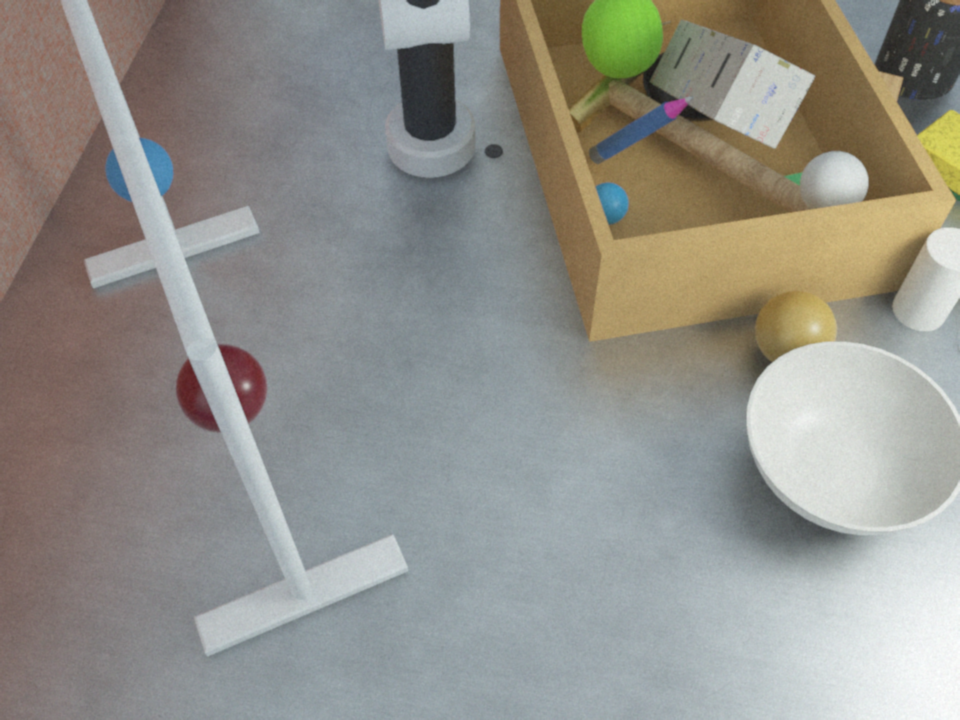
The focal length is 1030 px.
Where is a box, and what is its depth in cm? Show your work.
Position in the image: (732, 81)
Opposite edges: (713, 118), (749, 44)
Span in pixels = sqrt((749 - 713)^2 + (118 - 44)^2) = 82 px
Real span: about 6.6 cm
Depth = focal length * real span / span in pixels = 1030 * 6.6 / 82 = 82.9 cm
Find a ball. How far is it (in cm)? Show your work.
Position in the image: (612, 201)
Opposite edges: (608, 183), (620, 219)
Span in pixels = sqrt((620 - 608)^2 + (219 - 183)^2) = 38 px
Real span: about 3.5 cm
Depth = focal length * real span / span in pixels = 1030 * 3.5 / 38 = 94.9 cm
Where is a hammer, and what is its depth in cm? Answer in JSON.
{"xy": [687, 140], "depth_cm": 99.6}
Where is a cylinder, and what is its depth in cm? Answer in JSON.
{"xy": [931, 283], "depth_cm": 87.0}
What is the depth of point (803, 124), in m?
1.060
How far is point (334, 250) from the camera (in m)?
0.975
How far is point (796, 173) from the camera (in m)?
1.022
